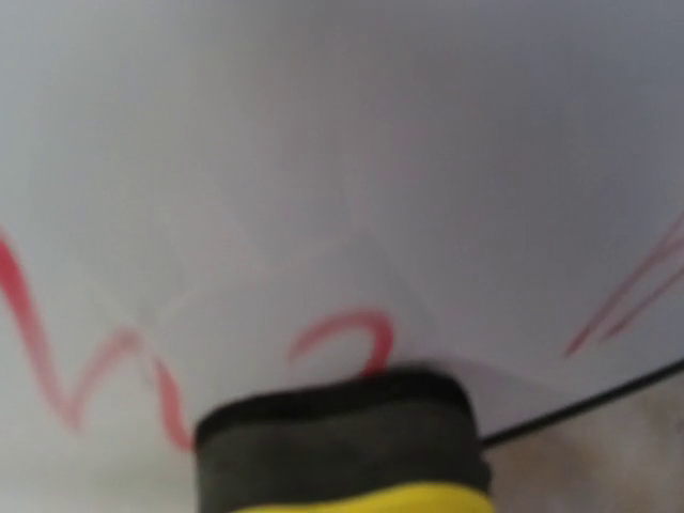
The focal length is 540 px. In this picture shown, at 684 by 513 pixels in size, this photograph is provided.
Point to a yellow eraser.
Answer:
[337,444]

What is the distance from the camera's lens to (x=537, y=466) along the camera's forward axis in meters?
0.136

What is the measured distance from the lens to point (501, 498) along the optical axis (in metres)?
0.134

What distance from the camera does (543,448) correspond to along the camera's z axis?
0.137 m

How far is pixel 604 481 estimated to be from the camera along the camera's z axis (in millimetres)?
136

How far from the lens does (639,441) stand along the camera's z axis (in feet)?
0.456

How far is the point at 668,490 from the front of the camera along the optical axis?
136 mm
